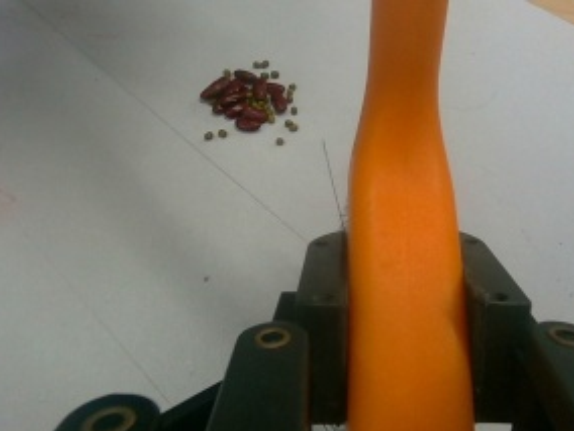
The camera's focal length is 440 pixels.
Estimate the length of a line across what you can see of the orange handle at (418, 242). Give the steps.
Real span ≈ 2.2 cm
Edge pixels: (350, 242), (457, 242)
Span in pixels = 457 − 350 = 107 px
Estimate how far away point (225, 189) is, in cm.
23.4
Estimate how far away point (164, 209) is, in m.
0.224
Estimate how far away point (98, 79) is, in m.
0.271
